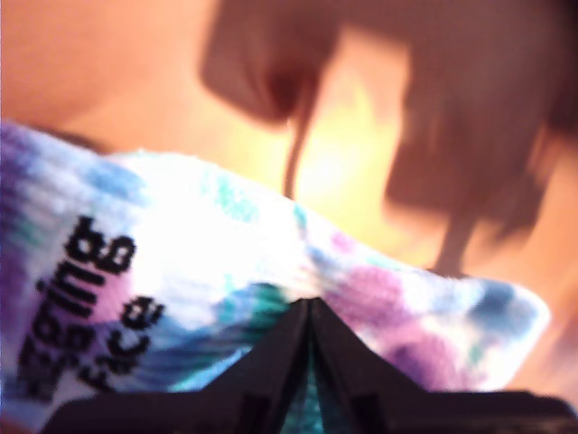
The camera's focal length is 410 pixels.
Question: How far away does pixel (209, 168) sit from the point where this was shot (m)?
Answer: About 0.115 m.

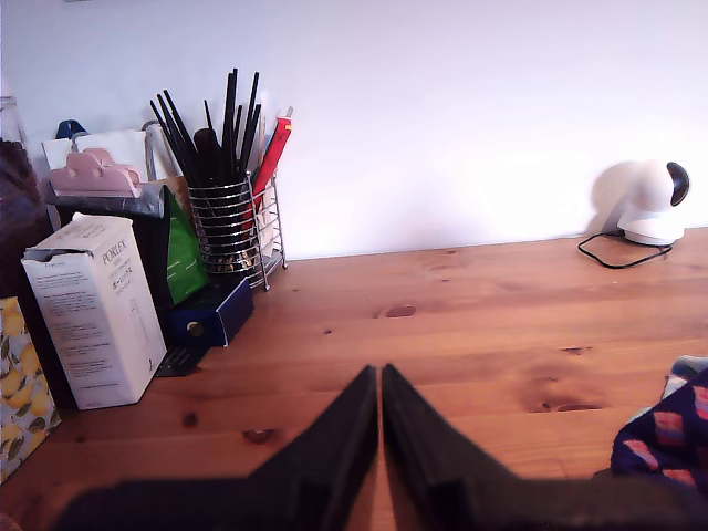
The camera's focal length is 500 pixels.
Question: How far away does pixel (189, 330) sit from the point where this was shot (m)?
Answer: About 0.557 m.

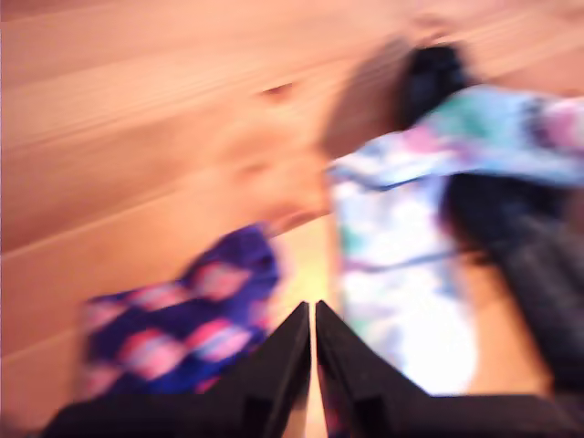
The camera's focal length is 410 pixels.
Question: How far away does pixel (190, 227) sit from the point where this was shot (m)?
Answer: About 0.229 m.

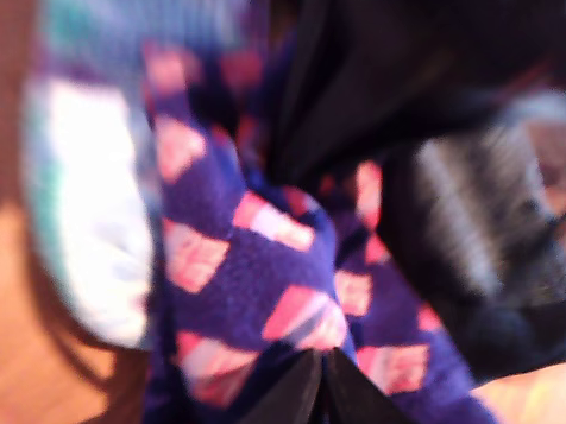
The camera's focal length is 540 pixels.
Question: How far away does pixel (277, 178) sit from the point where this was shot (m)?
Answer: About 0.160 m.

